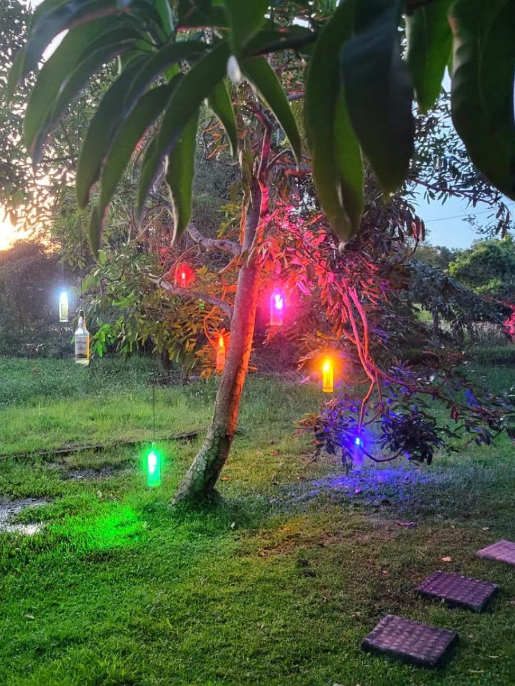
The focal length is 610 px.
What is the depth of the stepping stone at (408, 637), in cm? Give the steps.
Endpoints: (370, 631), (449, 652)
Actual size ≈ 29.5 cm
Apparent size = sqrt((449 - 370)^2 + (652 - 631)^2) = 82 px
Distance = focal length * actual size / apparent size = 610 * 29.5 / 82 = 219.5 cm
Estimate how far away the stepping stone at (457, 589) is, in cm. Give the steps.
Endpoints: (422, 580), (490, 599)
Actual size ≈ 30.3 cm
Apparent size = sqrt((490 - 422)^2 + (599 - 580)^2) = 71 px
Distance = focal length * actual size / apparent size = 610 * 30.3 / 71 = 260.3 cm
